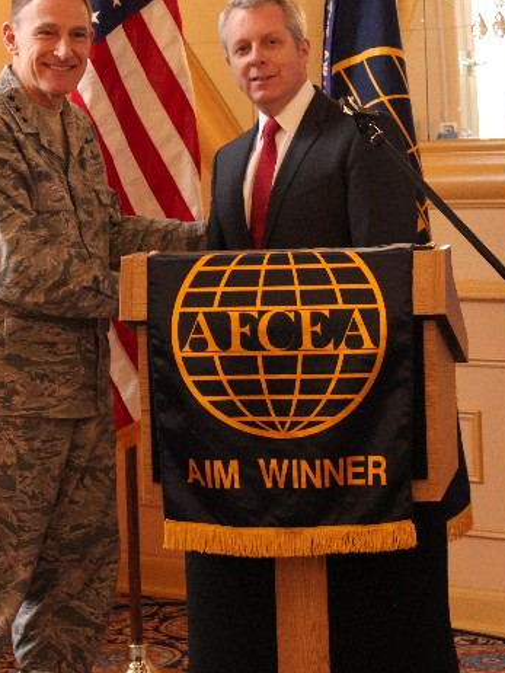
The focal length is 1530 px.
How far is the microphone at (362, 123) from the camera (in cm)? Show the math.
Edges: (345, 97), (385, 144)
Real size parallel to the image plane: about 10.9 cm
Size in pixels = sqrt((385 - 345)^2 + (144 - 97)^2) = 62 px
Depth = focal length * real size / size in pixels = 1530 * 10.9 / 62 = 269.0 cm
